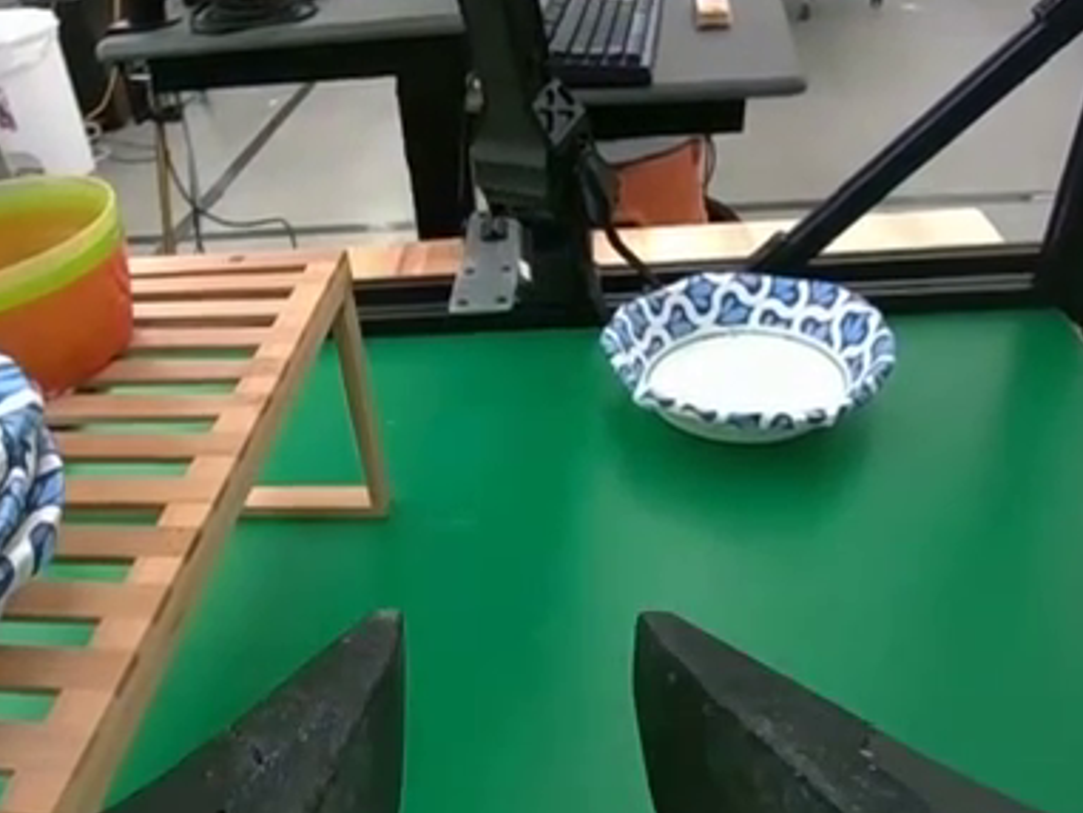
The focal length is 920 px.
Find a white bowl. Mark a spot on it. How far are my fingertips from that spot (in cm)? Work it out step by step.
Where the fingertips would meet: at (522, 650), depth ≈ 11.0 cm
White bowl: at (749, 353), depth ≈ 64.4 cm
Ahead = object depth - fingertip depth = 64.4 - 11.0 = 53.4 cm
Right of the fingertips ≈ 20.8 cm
Down from the fingertips ≈ -11.4 cm
Total distance = sqrt(ahead^2 + right^2 + down^2) = sqrt(53.4^2 + 20.8^2 + (-11.4)^2) = 58.4 cm
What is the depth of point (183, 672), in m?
0.486
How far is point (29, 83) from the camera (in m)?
3.221
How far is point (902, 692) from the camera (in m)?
0.422
